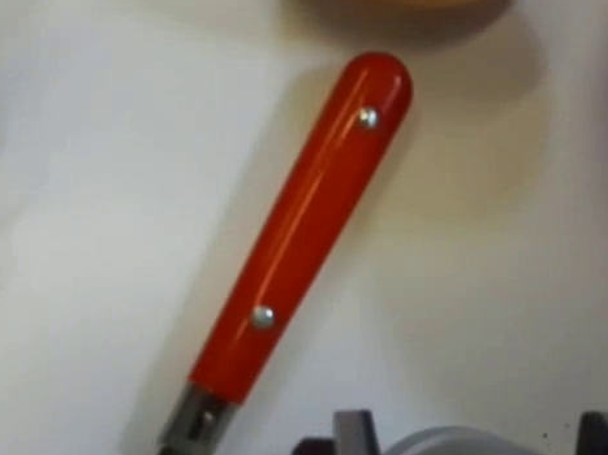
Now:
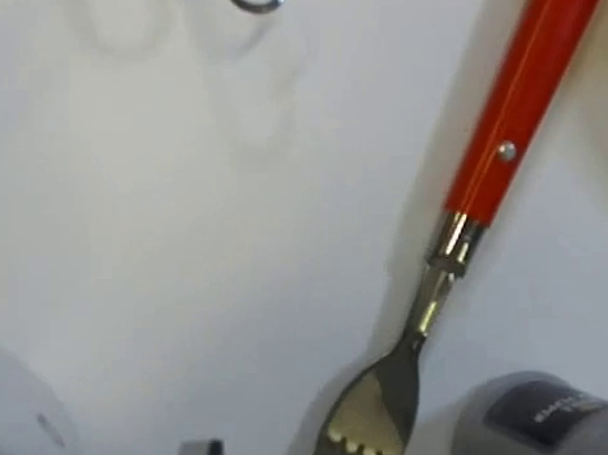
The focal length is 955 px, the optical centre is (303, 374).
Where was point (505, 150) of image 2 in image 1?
[261, 315]
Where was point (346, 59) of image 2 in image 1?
[81, 201]
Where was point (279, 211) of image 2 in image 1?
out of view
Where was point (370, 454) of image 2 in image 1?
out of view
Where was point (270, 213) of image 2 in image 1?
out of view
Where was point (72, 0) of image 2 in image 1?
out of view
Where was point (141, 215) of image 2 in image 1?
out of view
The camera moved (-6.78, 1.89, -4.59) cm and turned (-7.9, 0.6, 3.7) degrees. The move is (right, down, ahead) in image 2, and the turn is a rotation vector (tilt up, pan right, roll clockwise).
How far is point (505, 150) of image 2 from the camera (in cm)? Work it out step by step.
Match in image 1: (261, 315)
Lens distortion: small
With the camera's turn undone = (261, 315) rotated by (7.9, -0.6, -3.7) degrees = (242, 184)
Parallax in x = 242 - 505 = -263 px
Pixels from centre = 242 - 303 = -61 px
Depth = (focal length × move right - pixels from centre × move ahead) / parallax = (955 × (-6.78) - (-61) × (-4.59)) / (-263) = (-6474.9 - 279.99) / (-263) = -6754.89 / (-263) = 25.7 cm
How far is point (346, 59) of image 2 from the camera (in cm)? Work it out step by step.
Match in image 1: (81, 201)
Lens distortion: small
With the camera's turn undone = (81, 201) rotated by (7.9, -0.6, -3.7) degrees = (47, 76)
Parallax in x = 47 - 346 = -299 px
Pixels from centre = 47 - 303 = -256 px
Depth = (focal length × move right - pixels from centre × move ahead) / parallax = (955 × (-6.78) - (-256) × (-4.59)) / (-299) = (-6474.9 - 1175.04) / (-299) = -7649.94 / (-299) = 25.6 cm
